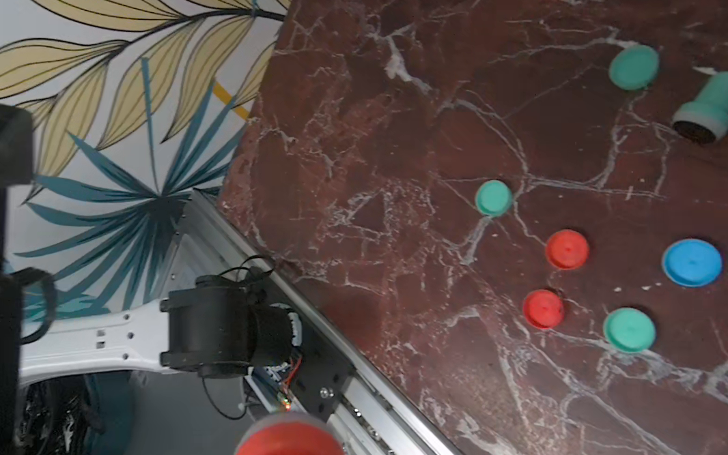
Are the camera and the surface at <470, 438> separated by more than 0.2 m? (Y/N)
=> Y
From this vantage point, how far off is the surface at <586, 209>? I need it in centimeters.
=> About 36.0 cm.
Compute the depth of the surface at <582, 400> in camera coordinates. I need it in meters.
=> I'd estimate 0.341 m.
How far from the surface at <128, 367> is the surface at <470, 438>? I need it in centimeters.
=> Just about 30.1 cm.
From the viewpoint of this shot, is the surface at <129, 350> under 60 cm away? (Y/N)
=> Y
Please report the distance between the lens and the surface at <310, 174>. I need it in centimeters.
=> 54.7 cm, roughly.
